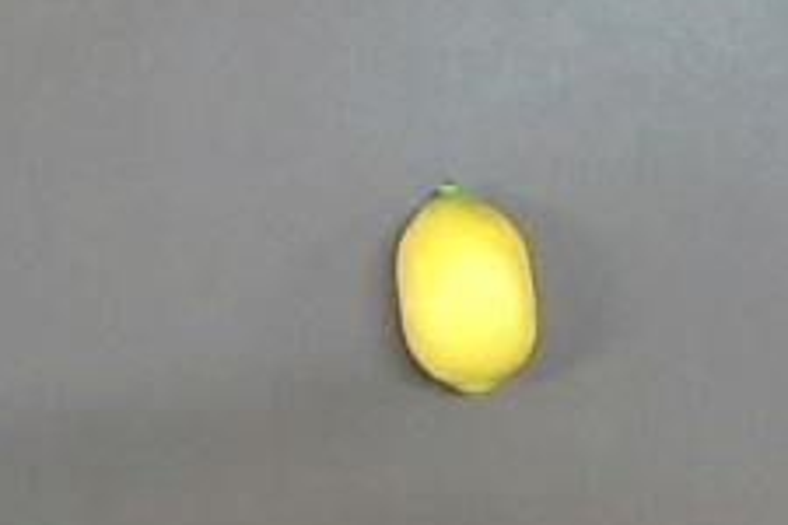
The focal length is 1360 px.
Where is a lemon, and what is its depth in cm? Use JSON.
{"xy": [457, 267], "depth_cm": 58.5}
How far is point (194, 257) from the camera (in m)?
0.637
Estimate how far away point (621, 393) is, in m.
0.645
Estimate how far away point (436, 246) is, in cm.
59.1
